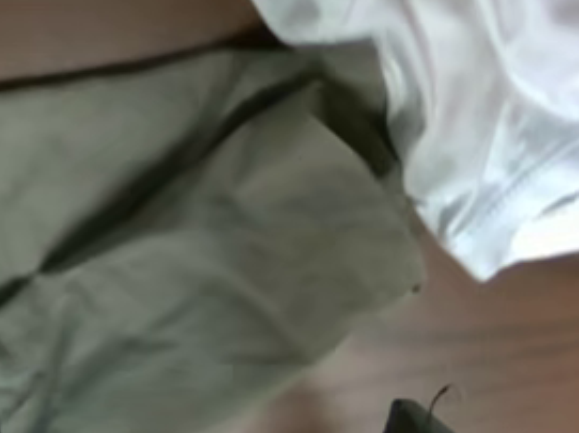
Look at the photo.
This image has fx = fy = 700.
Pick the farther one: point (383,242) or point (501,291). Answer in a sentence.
Point (501,291) is further.

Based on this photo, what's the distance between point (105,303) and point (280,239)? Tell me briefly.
Best guess: 3 in.

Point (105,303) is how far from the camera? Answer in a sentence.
Its depth is about 11 in.

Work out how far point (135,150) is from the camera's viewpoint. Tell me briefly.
Roughly 10 in from the viewpoint.

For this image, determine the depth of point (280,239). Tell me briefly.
10 in.

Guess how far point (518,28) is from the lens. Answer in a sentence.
It's about 9 in away.

